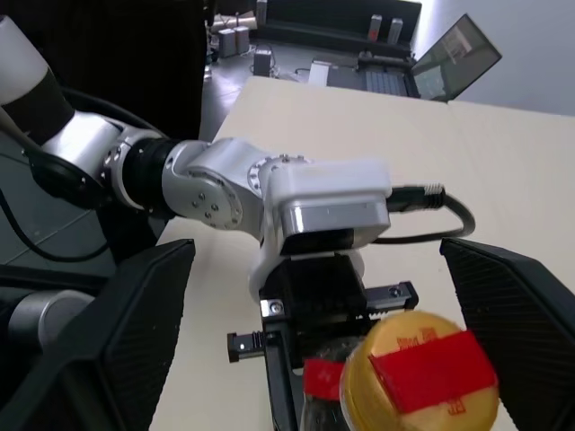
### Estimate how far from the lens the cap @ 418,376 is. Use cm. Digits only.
8.0

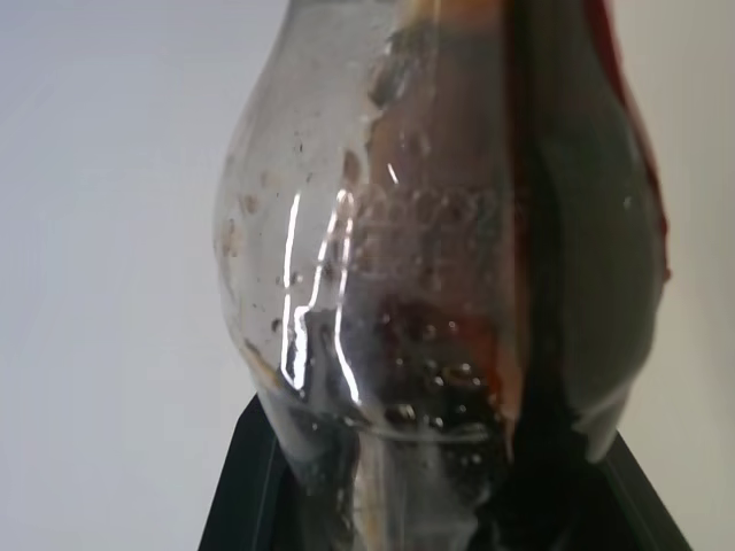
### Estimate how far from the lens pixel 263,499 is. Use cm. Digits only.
5.9

